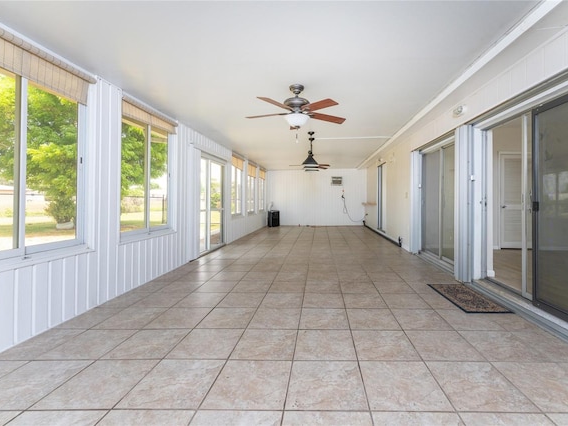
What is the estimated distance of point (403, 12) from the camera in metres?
2.09

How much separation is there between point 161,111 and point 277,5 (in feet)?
9.92

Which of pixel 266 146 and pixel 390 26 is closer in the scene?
pixel 390 26

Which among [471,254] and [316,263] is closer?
[471,254]

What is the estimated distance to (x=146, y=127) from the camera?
4.32 m

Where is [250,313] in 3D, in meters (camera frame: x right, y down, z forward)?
(-0.32, 0.97, 2.89)

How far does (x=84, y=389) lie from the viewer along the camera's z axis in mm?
1773

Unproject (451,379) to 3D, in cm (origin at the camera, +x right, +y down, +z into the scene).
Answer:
(101, 101, 175)

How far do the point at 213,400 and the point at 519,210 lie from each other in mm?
6503

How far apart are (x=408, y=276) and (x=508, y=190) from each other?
130 inches

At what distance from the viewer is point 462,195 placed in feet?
12.2

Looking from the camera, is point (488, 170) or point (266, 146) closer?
point (488, 170)

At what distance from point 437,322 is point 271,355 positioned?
1531 mm

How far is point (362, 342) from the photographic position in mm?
2240

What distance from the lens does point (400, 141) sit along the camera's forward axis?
6.36 m

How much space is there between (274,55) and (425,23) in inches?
50.7

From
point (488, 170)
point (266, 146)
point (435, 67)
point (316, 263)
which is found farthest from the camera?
point (266, 146)

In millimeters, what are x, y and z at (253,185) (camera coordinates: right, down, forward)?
(-1037, -952, 10339)

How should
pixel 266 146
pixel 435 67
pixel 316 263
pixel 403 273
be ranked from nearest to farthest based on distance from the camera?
pixel 435 67 < pixel 403 273 < pixel 316 263 < pixel 266 146

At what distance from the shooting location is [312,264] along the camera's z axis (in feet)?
16.6

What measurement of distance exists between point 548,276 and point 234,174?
701 cm

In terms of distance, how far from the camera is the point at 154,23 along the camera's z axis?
232 cm

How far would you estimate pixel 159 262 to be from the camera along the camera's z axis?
442 cm
